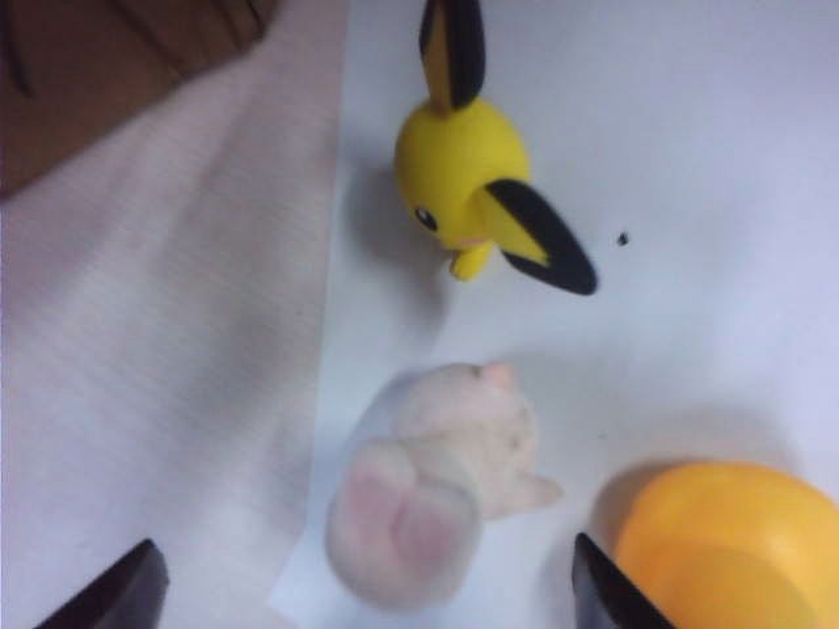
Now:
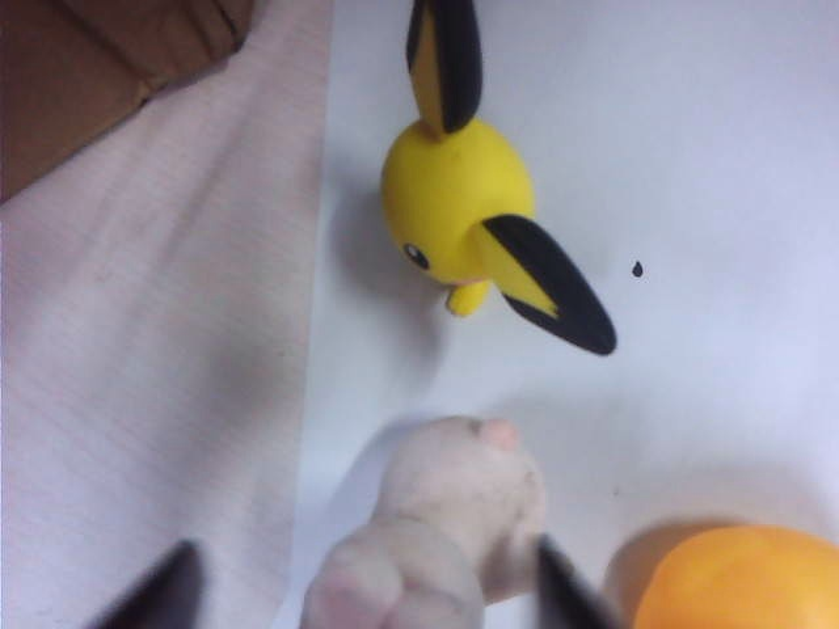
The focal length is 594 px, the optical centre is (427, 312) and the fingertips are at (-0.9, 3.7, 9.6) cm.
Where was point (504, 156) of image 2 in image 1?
[504, 130]
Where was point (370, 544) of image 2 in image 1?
[390, 444]
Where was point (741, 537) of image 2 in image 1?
[712, 469]
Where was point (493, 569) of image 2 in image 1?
[492, 490]
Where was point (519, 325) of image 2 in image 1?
[516, 285]
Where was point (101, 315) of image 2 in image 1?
[134, 277]
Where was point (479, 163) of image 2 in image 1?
[482, 135]
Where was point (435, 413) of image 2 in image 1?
[440, 363]
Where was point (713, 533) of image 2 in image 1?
[689, 467]
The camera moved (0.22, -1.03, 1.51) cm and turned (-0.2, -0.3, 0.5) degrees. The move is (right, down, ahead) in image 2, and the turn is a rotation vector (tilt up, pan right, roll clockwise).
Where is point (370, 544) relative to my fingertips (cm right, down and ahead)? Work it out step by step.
Match in image 1: (390, 444)
Lens distortion: small
Without the rotation = (390, 444) rotated by (0.2, 0.3, -0.5) degrees = (394, 442)
Shift in y = 442 - 544 = -102 px
Pixels from centre = 442 - 312 = 130 px
Depth = (focal length * move down - pixels from centre * move ahead) / shift = (594 * (-1.03) - 130 * 1.51) / (-102) = (-611.82 - 196.3) / (-102) = -808.12 / (-102) = 7.9 cm
Right of the camera = (x - centre x) * depth / focal length = (370 - 427) * 7.9 / 594 = -0.8 cm
Down from the camera = (y - centre y) * depth / focal length = (544 - 312) * 7.9 / 594 = 3.1 cm
From the fingertips = (right, down, depth) - fingertips = (-0.8, 3.1, 7.9) - (-0.9, 3.7, 9.6) = (0.1, -0.6, -1.7) cm
Between the fingers? maybe
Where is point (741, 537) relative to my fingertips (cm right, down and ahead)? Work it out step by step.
Match in image 1: (712, 469)
Lens distortion: small
Without the rotation = (712, 469) rotated by (0.2, 0.3, -0.5) degrees = (717, 465)
Shift in y = 465 - 537 = -72 px
Pixels from centre = 465 - 312 = 153 px
Depth = (focal length * move down - pixels from centre * move ahead) / shift = (594 * (-1.03) - 153 * 1.51) / (-72) = (-611.82 - 231.03) / (-72) = -842.85 / (-72) = 11.7 cm
Right of the camera = (x - centre x) * depth / focal length = (741 - 427) * 11.7 / 594 = 6.2 cm
Down from the camera = (y - centre y) * depth / focal length = (537 - 312) * 11.7 / 594 = 4.4 cm
From the fingertips = (right, down, depth) - fingertips = (6.2, 4.4, 11.7) - (-0.9, 3.7, 9.6) = (7.1, 0.7, 2.1) cm
Between the fingers? no
